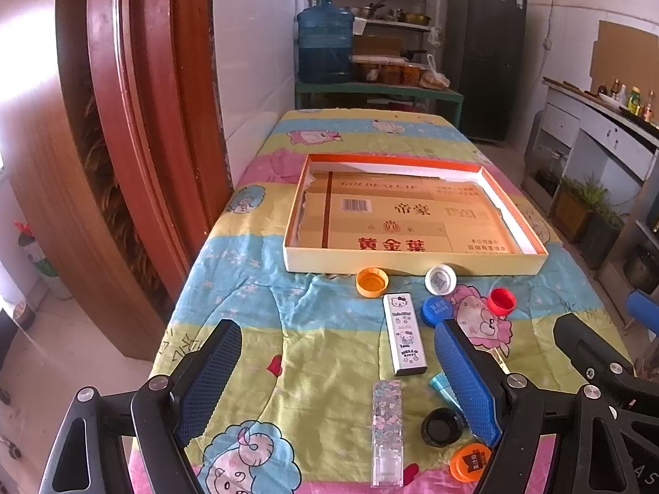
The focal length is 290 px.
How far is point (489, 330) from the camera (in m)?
0.238
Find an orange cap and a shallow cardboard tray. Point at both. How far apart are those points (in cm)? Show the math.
Orange cap: at (372, 282), depth ~ 28.1 cm
Shallow cardboard tray: at (294, 261), depth ~ 27.9 cm
Offset across the image ~ 7.9 cm
Depth offset = 28.1 - 27.9 = 0.2 cm
Distance = sqrt(offset across the image**2 + depth offset**2) = sqrt(7.9**2 + 0.2**2) = 7.9 cm
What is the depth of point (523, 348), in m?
0.219
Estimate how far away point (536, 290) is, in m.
0.276
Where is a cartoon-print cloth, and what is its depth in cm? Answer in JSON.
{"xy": [252, 298], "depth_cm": 26.3}
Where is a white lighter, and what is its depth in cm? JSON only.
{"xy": [405, 334], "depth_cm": 22.8}
